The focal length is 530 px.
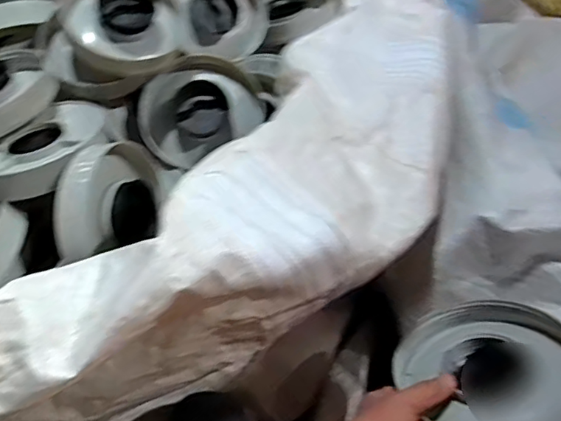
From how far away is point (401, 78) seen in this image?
684mm

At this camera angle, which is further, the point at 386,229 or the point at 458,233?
the point at 458,233

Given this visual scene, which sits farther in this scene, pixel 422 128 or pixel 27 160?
pixel 422 128

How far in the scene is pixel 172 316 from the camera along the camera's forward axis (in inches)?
17.27

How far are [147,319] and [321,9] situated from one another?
2.298ft

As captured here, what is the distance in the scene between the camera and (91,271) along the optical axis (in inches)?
17.16

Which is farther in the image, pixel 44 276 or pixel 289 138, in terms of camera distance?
pixel 289 138

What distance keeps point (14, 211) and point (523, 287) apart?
1.922 feet

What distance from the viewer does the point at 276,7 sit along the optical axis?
906 mm

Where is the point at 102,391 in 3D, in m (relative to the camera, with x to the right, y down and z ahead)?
(-0.167, 0.167, 0.493)

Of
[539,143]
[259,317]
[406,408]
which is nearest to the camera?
[259,317]

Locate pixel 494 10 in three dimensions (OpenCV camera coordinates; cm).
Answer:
(46.8, -45.0, 125.1)

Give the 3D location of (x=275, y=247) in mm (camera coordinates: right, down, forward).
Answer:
(-6, 27, 421)

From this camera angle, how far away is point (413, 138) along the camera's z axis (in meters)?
0.620

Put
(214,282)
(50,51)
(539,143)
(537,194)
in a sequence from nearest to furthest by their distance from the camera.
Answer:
(214,282)
(50,51)
(537,194)
(539,143)

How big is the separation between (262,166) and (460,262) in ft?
1.130

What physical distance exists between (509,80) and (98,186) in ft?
2.326

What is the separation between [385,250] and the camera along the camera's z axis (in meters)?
0.500

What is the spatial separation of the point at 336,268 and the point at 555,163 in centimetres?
45.6

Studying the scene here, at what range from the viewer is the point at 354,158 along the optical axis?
562 mm

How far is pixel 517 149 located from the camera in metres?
0.745

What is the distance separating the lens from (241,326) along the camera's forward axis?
0.470 m

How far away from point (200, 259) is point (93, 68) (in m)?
0.369
